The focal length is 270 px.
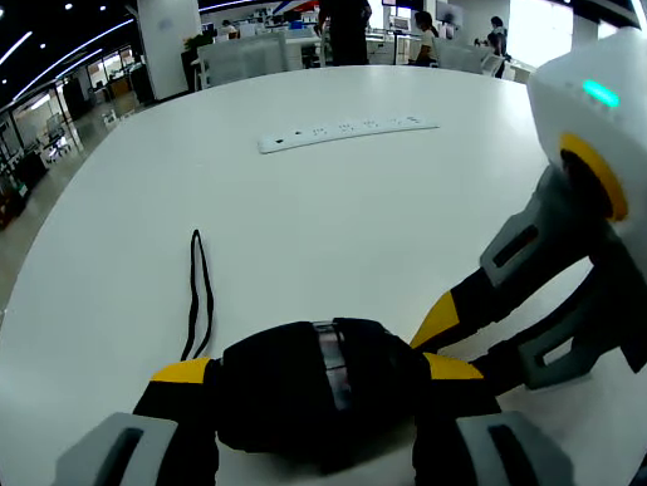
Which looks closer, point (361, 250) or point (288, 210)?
point (361, 250)

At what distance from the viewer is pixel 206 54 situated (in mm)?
1067

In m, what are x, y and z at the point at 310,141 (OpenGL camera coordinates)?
(-0.018, 0.140, -0.347)

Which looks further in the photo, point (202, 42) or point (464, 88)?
point (202, 42)

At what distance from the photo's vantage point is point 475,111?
47.4cm

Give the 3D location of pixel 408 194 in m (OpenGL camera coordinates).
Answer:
(0.088, 0.050, -0.260)

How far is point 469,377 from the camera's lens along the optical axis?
79mm

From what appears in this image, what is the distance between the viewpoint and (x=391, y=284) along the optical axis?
0.616 feet

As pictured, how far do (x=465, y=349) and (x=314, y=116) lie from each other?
1.357 ft

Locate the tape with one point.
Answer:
(334, 364)

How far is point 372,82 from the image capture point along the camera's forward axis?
23.93 inches

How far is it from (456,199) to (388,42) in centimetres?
337.0

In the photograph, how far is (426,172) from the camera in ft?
0.949

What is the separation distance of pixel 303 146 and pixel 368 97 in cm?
27.2

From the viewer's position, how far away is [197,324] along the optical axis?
16.8 centimetres

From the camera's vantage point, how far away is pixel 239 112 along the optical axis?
1.541 feet

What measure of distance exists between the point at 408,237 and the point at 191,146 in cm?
36.3

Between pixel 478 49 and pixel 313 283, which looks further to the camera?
pixel 478 49
